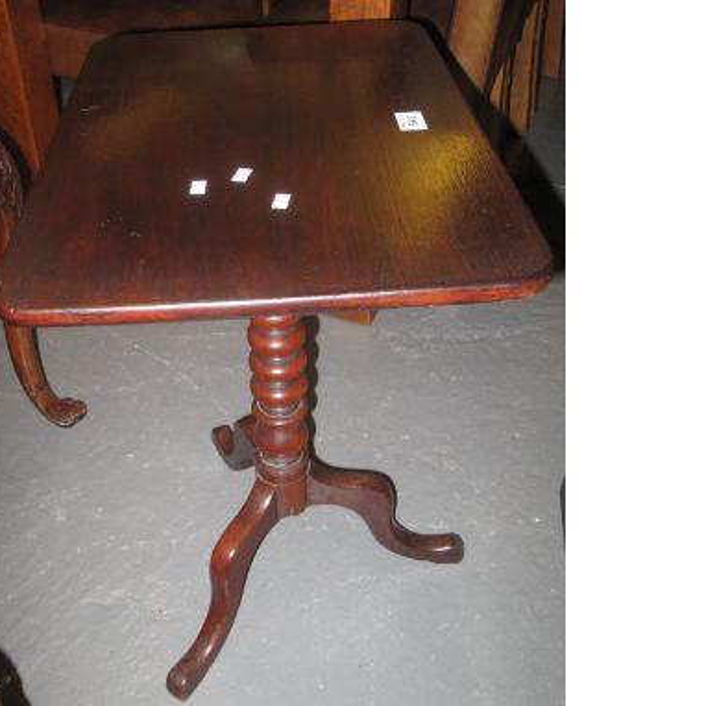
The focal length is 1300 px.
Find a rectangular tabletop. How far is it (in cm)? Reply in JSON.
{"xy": [292, 148], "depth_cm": 136.2}
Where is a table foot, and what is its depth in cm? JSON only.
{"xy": [379, 512], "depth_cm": 162.6}
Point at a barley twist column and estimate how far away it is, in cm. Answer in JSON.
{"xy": [279, 407], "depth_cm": 148.4}
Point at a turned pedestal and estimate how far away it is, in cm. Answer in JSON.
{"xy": [287, 486], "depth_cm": 156.6}
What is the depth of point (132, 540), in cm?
170.5
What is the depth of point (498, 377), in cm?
195.8
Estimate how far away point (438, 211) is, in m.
1.260
